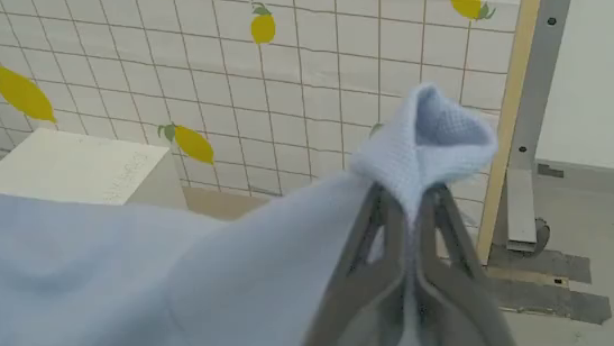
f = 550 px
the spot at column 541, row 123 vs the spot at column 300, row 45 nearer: spot at column 300, row 45
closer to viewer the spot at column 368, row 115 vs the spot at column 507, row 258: spot at column 368, row 115
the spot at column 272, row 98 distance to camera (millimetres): 708
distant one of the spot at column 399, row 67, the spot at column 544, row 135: spot at column 544, row 135
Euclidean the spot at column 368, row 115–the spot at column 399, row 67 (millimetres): 80
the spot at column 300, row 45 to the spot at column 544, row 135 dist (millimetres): 434
